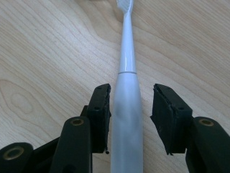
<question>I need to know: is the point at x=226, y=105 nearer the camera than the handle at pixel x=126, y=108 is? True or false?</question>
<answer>False</answer>
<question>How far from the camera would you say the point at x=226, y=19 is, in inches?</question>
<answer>Roughly 5.9 inches</answer>
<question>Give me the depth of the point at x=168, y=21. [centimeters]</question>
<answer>Roughly 15.2 centimeters</answer>
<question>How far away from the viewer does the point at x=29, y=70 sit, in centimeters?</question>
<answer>Roughly 14.8 centimeters</answer>
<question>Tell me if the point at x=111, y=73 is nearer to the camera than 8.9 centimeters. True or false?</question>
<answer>False</answer>
